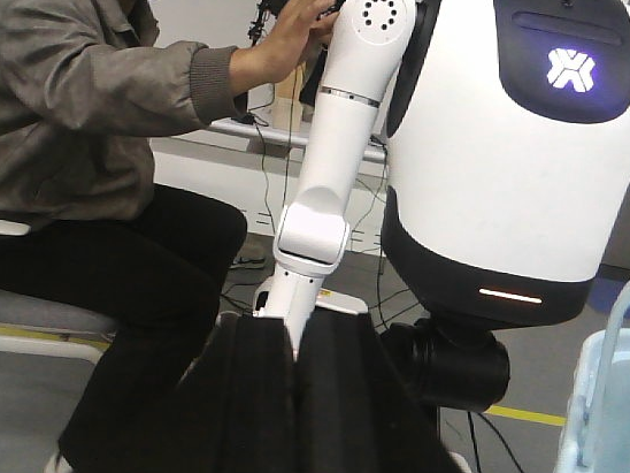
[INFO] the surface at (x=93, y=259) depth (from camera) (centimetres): 106
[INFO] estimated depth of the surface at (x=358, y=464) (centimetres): 8
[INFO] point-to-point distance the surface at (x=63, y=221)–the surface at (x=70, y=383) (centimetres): 75
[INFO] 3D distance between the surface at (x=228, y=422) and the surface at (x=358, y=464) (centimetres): 2
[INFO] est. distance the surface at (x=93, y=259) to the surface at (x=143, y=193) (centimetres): 18
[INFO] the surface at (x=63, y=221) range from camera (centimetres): 107
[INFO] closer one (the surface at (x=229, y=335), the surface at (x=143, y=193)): surface at (x=229, y=335)
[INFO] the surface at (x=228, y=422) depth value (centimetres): 9
